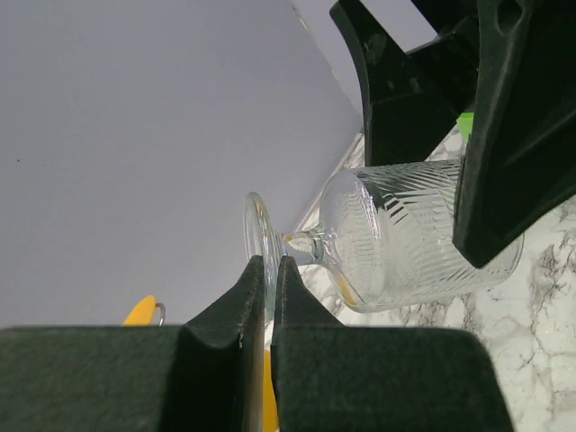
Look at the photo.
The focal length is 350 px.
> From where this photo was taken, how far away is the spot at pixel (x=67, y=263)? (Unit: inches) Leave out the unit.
22.0
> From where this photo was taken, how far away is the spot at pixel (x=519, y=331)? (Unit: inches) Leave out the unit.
17.4
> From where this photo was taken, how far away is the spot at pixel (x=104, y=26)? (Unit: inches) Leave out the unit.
21.9
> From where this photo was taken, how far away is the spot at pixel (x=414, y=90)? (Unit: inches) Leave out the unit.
8.1
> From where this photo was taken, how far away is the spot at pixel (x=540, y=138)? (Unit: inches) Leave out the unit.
4.6
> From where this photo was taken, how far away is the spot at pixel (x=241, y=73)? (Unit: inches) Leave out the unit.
28.8
